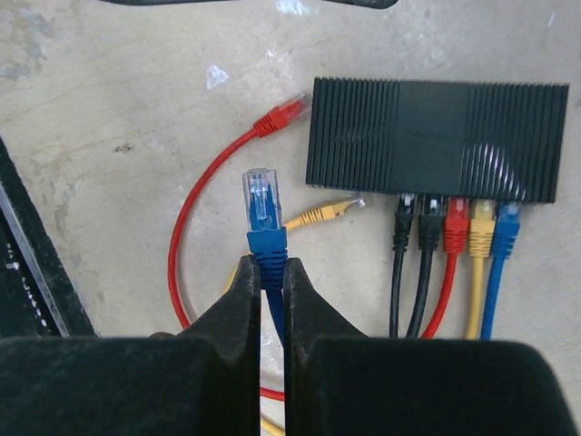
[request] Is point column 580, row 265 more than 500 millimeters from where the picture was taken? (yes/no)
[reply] no
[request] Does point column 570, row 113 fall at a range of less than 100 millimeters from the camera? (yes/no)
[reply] no
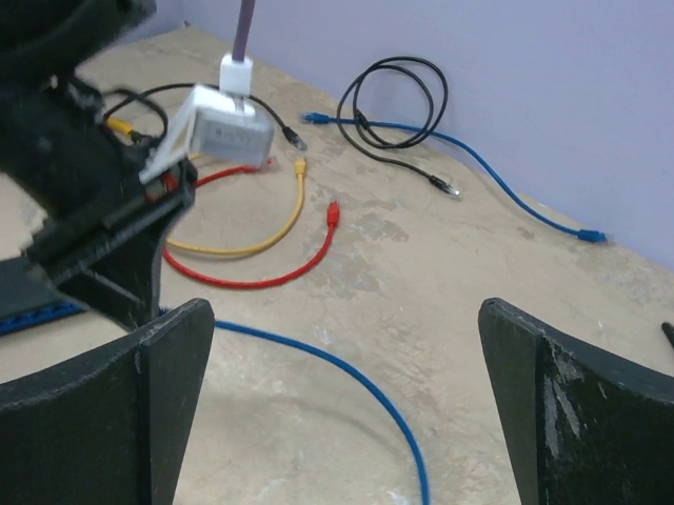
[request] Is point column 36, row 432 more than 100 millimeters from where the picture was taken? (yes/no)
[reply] no
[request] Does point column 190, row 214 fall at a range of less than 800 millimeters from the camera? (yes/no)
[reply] yes
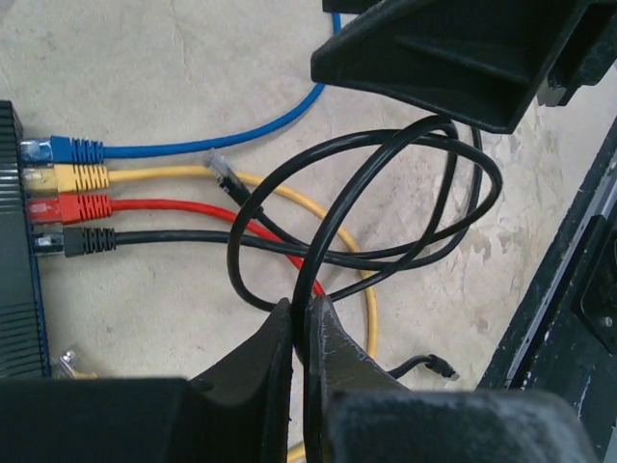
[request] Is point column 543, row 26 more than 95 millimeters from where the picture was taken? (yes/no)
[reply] yes
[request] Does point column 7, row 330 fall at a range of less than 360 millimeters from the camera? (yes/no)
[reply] yes
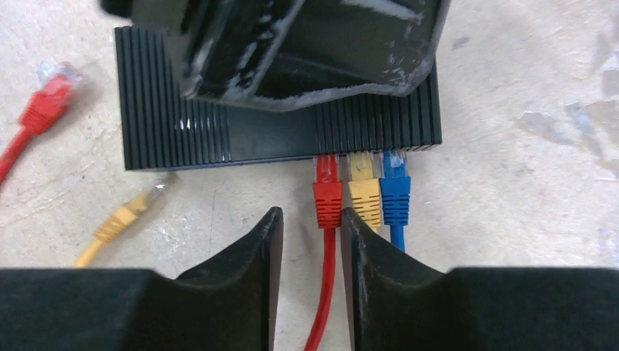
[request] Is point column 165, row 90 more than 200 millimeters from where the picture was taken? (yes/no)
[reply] no
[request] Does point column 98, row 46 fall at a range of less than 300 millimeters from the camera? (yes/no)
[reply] yes
